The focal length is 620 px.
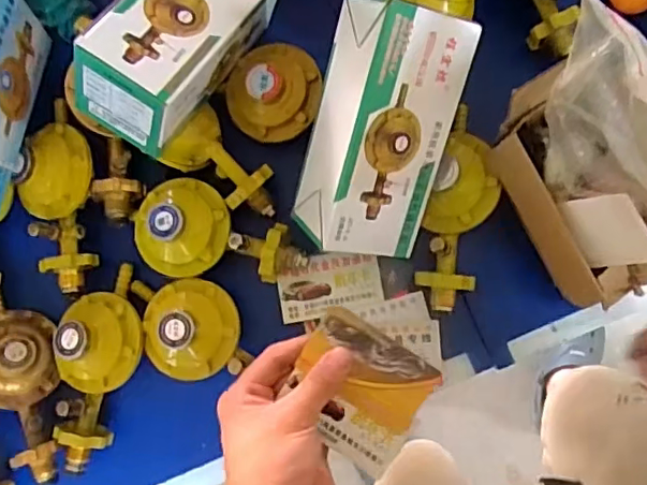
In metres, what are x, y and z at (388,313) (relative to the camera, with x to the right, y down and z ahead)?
(0.056, 0.061, 0.528)

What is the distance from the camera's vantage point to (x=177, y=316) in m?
0.49

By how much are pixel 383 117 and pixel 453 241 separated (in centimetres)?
13.7

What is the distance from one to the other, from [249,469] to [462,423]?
89.8 cm

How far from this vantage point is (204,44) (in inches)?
17.64

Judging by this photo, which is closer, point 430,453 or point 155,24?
point 155,24

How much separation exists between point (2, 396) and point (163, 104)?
0.29 m

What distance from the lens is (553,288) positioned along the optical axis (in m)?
0.50

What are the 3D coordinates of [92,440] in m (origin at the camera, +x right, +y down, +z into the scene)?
(-0.193, 0.166, 0.518)

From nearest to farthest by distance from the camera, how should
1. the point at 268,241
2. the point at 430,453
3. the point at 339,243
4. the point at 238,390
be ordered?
the point at 238,390, the point at 339,243, the point at 268,241, the point at 430,453

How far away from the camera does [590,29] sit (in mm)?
376

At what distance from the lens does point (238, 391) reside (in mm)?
412

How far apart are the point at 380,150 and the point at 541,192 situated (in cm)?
12.0

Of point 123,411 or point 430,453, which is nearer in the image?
point 123,411

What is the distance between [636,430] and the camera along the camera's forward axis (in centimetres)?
56.4

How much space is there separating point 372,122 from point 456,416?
2.961 ft

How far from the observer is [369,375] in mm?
410

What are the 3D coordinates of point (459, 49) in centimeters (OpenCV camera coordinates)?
(9.5, -13.4, 43.1)

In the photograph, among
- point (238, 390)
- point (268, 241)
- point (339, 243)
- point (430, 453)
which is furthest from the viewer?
point (430, 453)

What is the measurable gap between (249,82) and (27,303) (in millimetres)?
275

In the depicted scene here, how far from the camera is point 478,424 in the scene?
3.894 feet

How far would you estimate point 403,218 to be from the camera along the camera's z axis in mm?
469

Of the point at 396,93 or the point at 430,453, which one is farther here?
the point at 430,453
